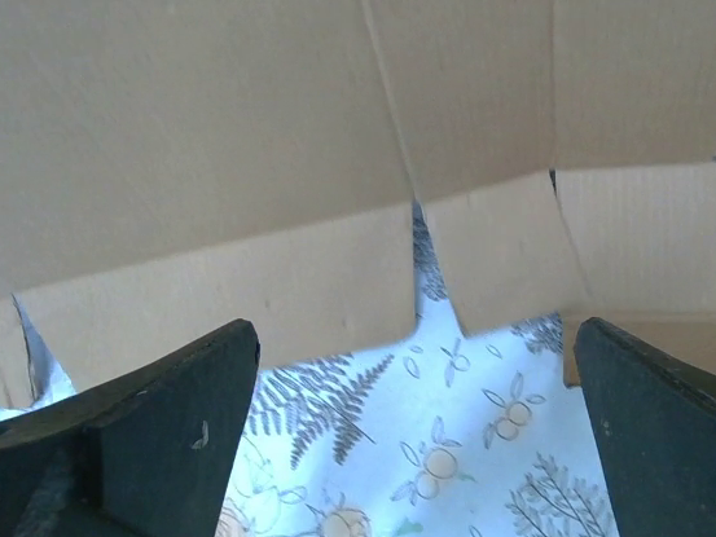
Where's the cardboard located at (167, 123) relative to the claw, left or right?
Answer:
left
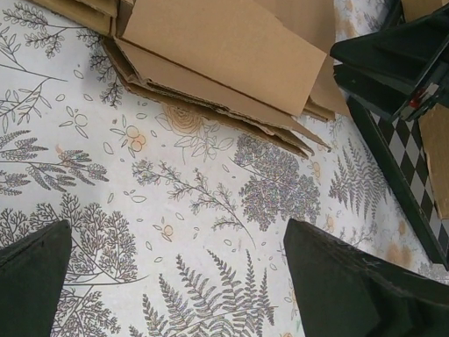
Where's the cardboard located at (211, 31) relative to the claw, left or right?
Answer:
right
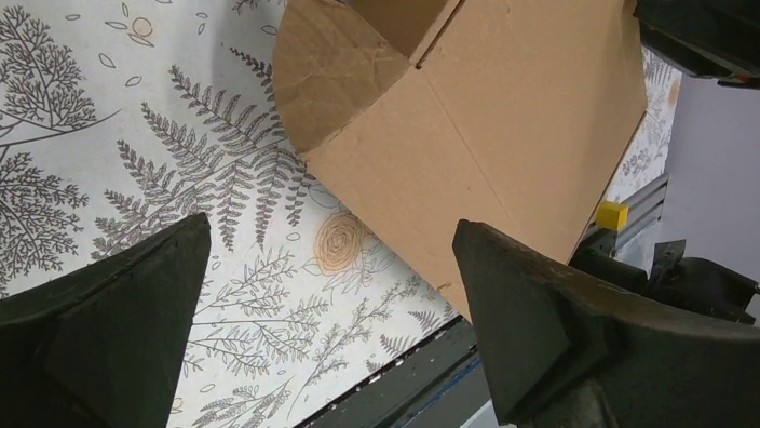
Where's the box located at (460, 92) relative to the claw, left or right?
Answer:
right
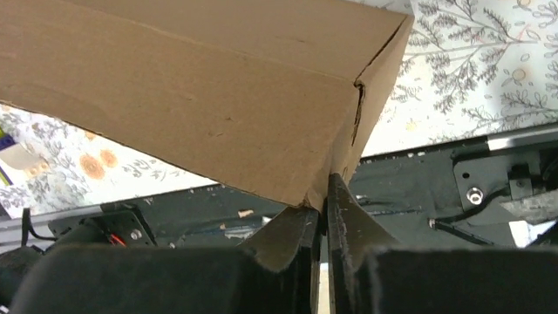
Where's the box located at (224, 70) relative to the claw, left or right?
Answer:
left
